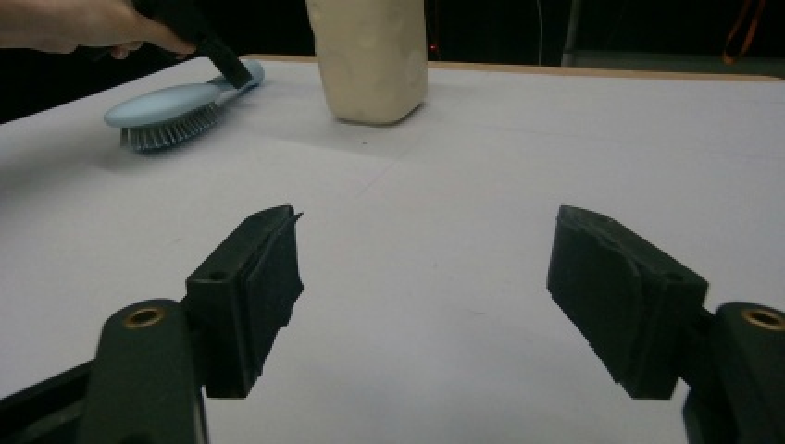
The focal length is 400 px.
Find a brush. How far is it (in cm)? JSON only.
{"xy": [171, 115], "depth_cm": 35.6}
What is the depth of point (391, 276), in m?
0.206
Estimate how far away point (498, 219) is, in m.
0.235
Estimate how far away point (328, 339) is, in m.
0.177
